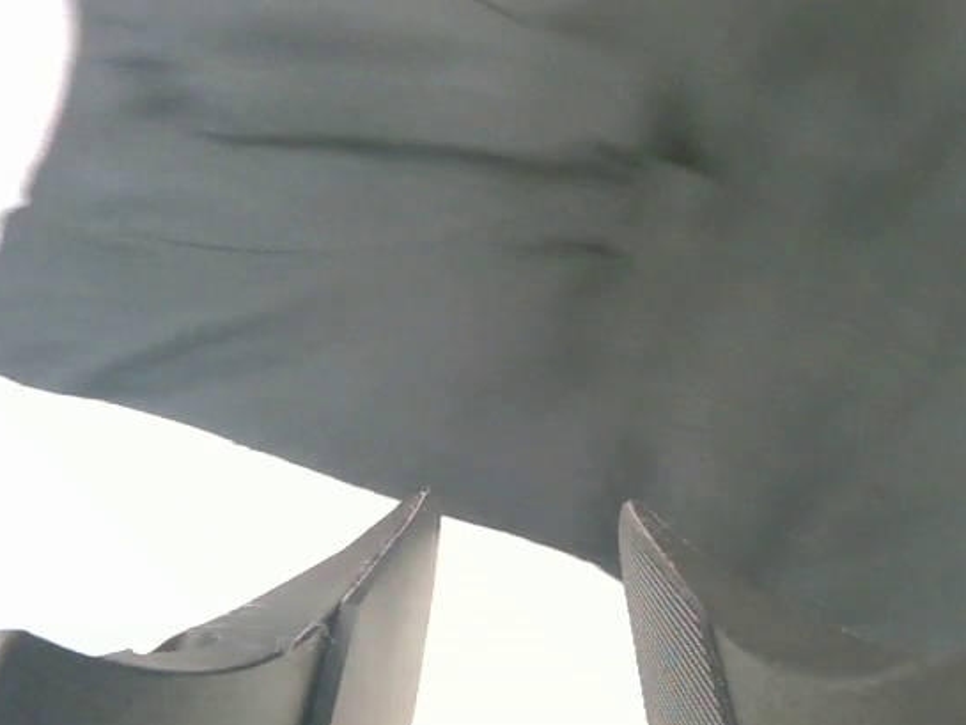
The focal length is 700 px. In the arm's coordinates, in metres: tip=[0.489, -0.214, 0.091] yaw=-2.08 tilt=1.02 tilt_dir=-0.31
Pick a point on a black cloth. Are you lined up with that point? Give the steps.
Black cloth: at (750, 270)
Where the gripper would land if lowered vertically: (596, 514)
Offset right in the image ≈ 0.048 m
Offset up in the image ≈ 0.074 m
Image right, in the arm's axes = (cos(yaw), sin(yaw)) = (cos(-2.08), sin(-2.08)) = (-0.487, -0.873)
Image up, in the arm's axes = (-sin(yaw), cos(yaw)) = (0.873, -0.487)
Move = offset right · image right + offset up · image up = 0.048 · (-0.487, -0.873) + 0.074 · (0.873, -0.487) = (0.041, -0.078) m
New position = tip + move = (0.489, -0.214) + (0.041, -0.078) = (0.530, -0.292) m
Length of the move = √(0.041² + (-0.078)²) = 0.088 m
Lined up (within 0.02 m)? 0.088 ≥ 0.02, so no
